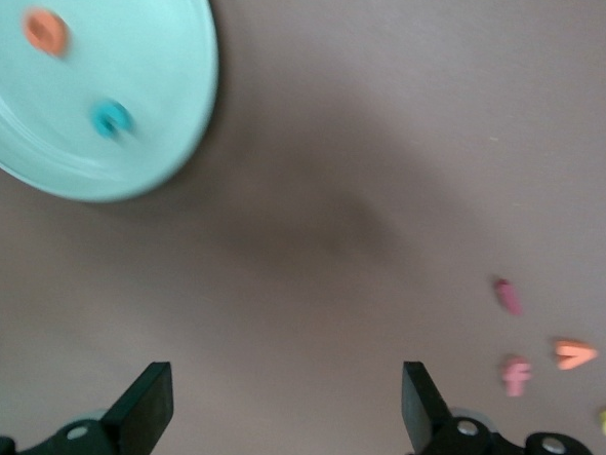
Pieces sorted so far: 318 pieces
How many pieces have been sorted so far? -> 318 pieces
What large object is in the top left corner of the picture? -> A plate
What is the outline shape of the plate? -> Round
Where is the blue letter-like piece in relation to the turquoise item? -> On top of it
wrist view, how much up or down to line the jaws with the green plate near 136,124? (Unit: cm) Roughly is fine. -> up by 12
